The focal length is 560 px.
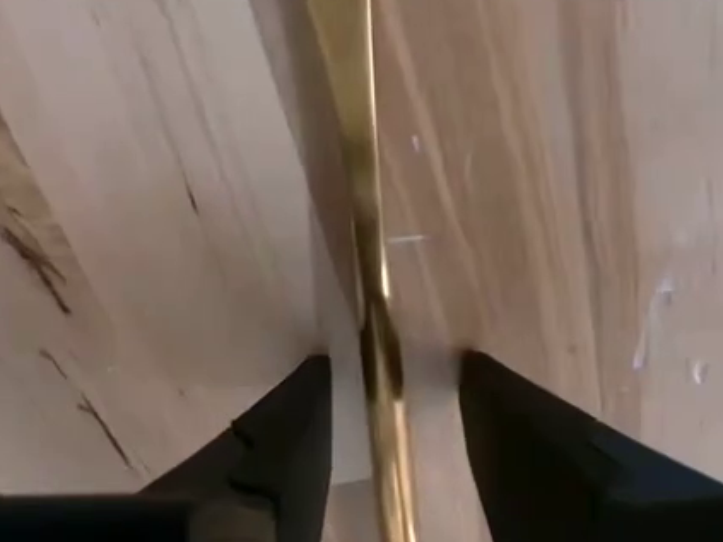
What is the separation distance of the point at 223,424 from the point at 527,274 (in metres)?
0.07

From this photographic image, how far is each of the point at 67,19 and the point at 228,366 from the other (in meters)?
0.06

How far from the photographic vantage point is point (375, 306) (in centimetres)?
10.1

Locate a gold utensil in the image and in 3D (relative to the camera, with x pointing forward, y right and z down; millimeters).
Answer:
[366,231], at (95, 1, -7)

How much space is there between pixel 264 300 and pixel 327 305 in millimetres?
12

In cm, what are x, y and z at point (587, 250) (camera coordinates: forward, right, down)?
(9.9, 4.0, -0.4)

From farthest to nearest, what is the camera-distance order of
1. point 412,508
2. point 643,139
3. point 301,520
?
1. point 412,508
2. point 643,139
3. point 301,520

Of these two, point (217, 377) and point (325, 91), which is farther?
point (217, 377)

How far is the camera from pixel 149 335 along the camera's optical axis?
0.10m

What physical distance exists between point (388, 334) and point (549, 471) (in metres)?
0.04

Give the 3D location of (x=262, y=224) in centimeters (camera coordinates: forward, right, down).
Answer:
(9.5, -1.7, -0.8)

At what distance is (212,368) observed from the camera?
107 millimetres

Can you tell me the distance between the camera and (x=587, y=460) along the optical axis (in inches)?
2.55

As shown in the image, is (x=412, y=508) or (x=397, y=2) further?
(x=412, y=508)

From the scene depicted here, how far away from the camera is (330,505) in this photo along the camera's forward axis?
0.12m

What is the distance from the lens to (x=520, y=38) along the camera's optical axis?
0.276 feet

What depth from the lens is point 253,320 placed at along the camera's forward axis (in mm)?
103

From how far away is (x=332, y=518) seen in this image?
125 mm
